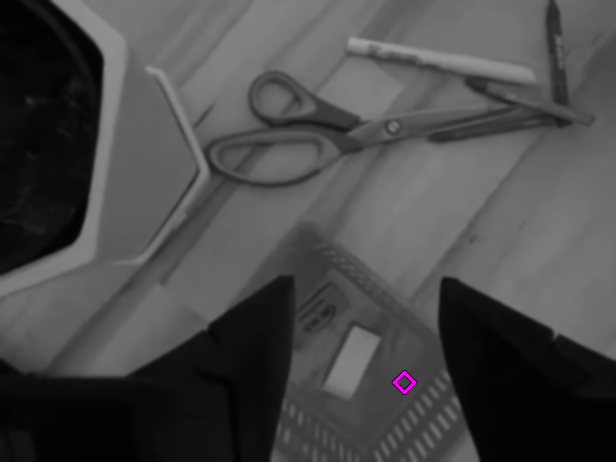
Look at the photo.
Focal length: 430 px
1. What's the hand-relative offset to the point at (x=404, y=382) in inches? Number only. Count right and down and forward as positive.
[+1.5, +5.7, +5.6]
